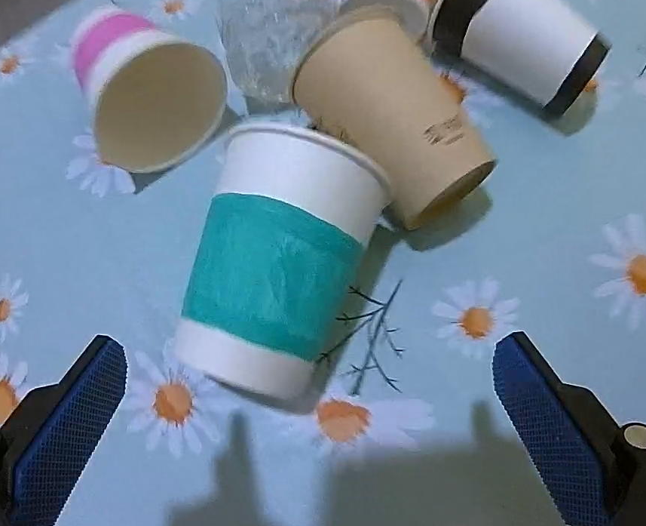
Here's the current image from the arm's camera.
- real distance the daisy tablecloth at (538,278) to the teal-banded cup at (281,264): 0.129 m
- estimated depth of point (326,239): 0.155 m
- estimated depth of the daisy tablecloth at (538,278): 0.205 m
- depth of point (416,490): 0.176 m
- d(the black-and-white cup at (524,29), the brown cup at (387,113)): 0.098 m
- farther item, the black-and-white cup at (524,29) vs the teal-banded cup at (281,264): the black-and-white cup
